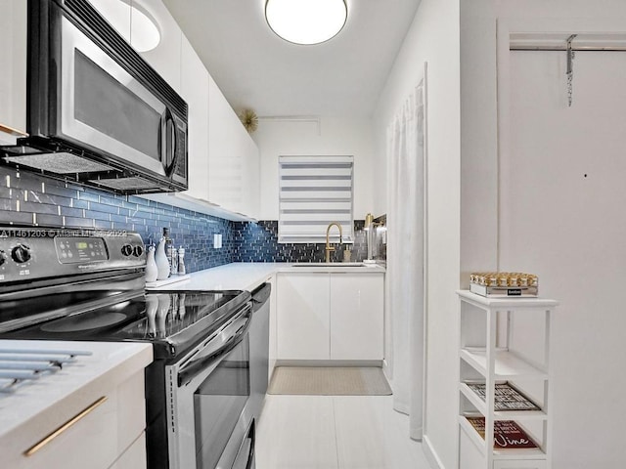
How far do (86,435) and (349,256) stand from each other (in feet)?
11.2

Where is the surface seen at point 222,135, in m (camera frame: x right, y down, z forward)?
(-0.61, -0.67, 2.44)

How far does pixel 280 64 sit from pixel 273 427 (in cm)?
255

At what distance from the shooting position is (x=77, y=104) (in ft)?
3.10

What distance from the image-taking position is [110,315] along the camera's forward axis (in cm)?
116

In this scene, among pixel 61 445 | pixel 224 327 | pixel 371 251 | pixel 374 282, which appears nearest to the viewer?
pixel 61 445

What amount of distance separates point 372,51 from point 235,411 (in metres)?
2.44

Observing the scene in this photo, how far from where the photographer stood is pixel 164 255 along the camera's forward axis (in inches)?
80.1

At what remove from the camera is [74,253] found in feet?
4.00

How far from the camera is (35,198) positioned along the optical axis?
1217mm

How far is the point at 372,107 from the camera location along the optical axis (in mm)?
3668

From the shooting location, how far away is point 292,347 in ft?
10.7

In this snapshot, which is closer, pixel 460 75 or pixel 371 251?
pixel 460 75

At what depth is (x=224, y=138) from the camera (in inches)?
98.0

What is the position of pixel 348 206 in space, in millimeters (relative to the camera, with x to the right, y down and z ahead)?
(391, -305, 3988)

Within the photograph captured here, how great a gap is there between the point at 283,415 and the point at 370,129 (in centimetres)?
293

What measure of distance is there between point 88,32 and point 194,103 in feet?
3.12

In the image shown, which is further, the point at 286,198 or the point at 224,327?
the point at 286,198

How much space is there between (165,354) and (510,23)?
5.86ft

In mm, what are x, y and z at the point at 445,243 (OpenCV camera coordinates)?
(615, 43, 1691)

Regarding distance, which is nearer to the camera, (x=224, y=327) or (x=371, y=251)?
(x=224, y=327)

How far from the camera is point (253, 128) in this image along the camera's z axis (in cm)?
386

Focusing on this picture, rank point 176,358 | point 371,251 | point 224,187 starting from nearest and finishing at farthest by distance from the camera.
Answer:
point 176,358
point 224,187
point 371,251
